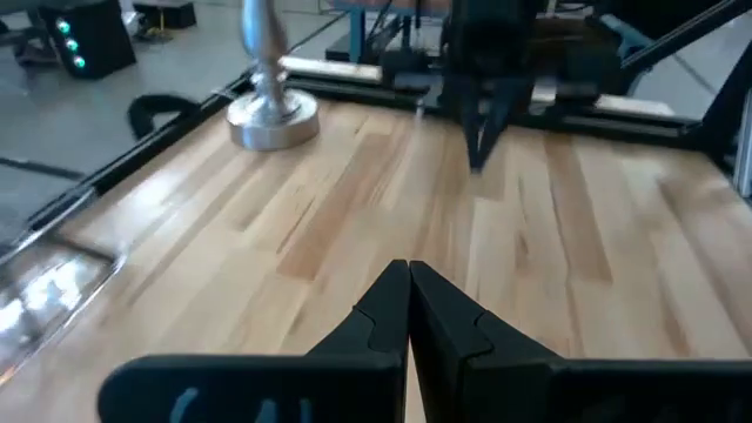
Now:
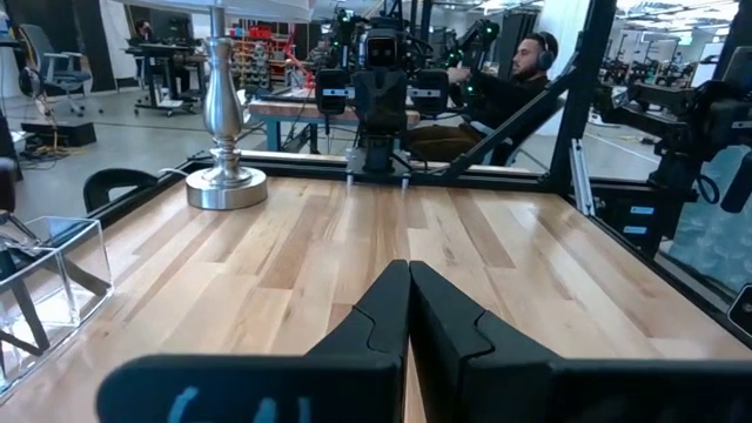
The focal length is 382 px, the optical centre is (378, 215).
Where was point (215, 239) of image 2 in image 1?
[247, 192]
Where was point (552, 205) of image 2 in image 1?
[692, 171]
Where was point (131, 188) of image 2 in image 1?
[172, 116]
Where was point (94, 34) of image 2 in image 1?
out of view
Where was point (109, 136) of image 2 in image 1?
[209, 18]
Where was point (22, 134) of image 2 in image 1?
[134, 15]
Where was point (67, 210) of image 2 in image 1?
hidden
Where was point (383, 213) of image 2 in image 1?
[450, 169]
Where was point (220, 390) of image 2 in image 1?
on the gripper
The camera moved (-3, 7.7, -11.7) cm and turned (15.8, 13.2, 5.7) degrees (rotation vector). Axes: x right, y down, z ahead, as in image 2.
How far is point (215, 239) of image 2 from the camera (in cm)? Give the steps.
Match in image 1: (247, 192)
Lens distortion: small
Corrected for the turn = (247, 192) rotated by (-15.8, -13.2, -5.7) degrees = (136, 323)
Parallax in y = 323 − 239 = 84 px
Pixels from centre = 323 − 215 = 108 px
Depth = (focal length × move down − pixels from centre × move ahead) / parallax = (382 × 7.7 − 108 × (-11.7)) / 84 = (2941.4 − (-1263.6)) / 84 = 4205 / 84 = 50.1 cm
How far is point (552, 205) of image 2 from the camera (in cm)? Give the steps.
Match in image 1: (692, 171)
Lens distortion: small
Corrected for the turn = (692, 171) rotated by (-15.8, -13.2, -5.7) degrees = (565, 253)
Parallax in y = 253 − 205 = 48 px
Pixels from centre = 253 − 215 = 38 px
Depth = (focal length × move down − pixels from centre × move ahead) / parallax = (382 × 7.7 − 38 × (-11.7)) / 48 = (2941.4 − (-444.6)) / 48 = 3386 / 48 = 70.5 cm
